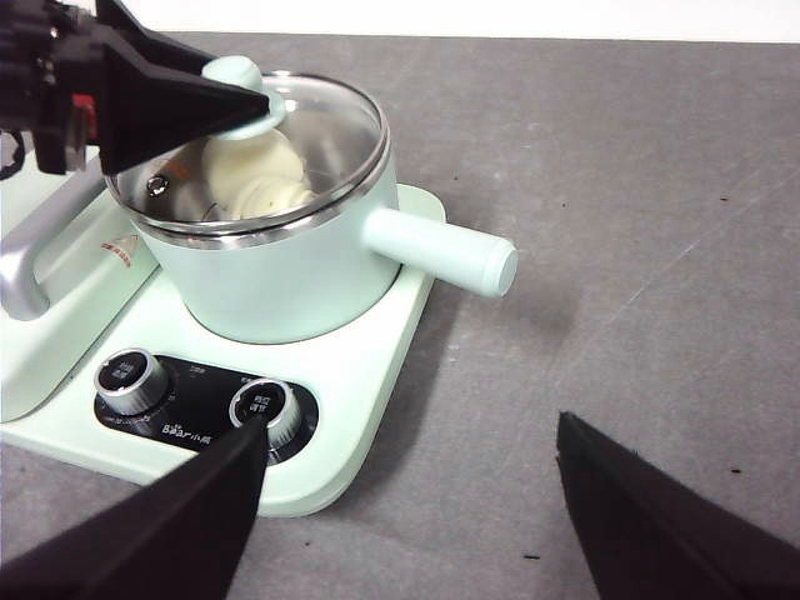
What do the fingertips have to move, sideways, up/down and forward/back, to reach the pale buns at pixel <258, 174>?
(a) right: 0.093 m, up: 0.018 m and forward: 0.245 m
(b) left: 0.093 m, up: 0.018 m and forward: 0.245 m
Answer:
b
Camera-to-steamer at pixel <275, 280> range?
(a) 0.173 m
(b) 0.301 m
Answer:
b
How much lateral travel brings the tool tip in line with the steamer at pixel <275, 280>?
(a) right: 0.072 m
(b) left: 0.072 m
Answer:
b
